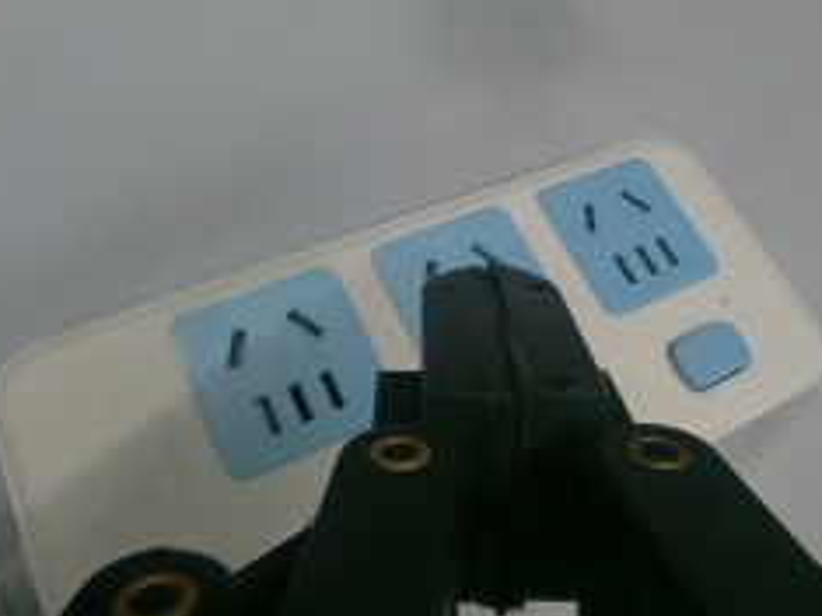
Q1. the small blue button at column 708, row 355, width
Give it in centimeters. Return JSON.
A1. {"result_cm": 1.2}

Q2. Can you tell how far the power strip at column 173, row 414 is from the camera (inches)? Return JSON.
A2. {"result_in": 5.3}

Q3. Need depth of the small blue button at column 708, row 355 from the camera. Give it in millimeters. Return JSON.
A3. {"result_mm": 163}

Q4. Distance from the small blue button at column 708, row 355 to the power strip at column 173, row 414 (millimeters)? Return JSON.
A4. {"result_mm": 110}

